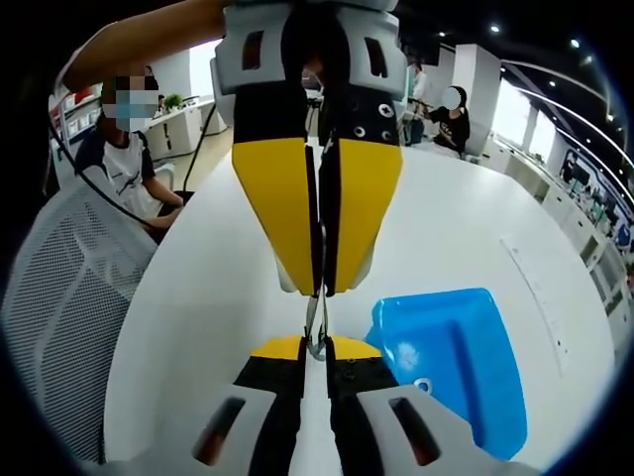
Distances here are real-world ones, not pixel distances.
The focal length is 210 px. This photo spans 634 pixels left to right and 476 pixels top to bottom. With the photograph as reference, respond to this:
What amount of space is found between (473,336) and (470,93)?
4.17 meters

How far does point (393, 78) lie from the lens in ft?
0.18

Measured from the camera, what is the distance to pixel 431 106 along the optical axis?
131.7 cm

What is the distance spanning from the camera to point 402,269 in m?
0.23

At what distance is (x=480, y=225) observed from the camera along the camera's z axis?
12.33 inches

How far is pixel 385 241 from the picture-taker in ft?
0.87

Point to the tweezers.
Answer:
(324,315)

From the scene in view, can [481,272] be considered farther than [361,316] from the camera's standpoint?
Yes

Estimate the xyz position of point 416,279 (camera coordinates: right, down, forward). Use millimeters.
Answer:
(112, 42, 221)

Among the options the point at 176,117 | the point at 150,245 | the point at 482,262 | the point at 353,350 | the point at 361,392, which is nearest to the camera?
the point at 361,392

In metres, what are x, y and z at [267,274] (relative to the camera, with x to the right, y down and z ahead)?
(-0.055, 0.034, 0.217)

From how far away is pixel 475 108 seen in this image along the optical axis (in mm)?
2326

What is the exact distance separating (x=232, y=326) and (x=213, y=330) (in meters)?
0.02

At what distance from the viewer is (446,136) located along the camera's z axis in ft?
5.12

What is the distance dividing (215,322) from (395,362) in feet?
0.55

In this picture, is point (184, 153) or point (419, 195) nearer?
point (419, 195)

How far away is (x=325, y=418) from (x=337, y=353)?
0.298ft

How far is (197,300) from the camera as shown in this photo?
18.3 cm

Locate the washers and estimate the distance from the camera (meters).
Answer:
(423, 384), 0.132 meters
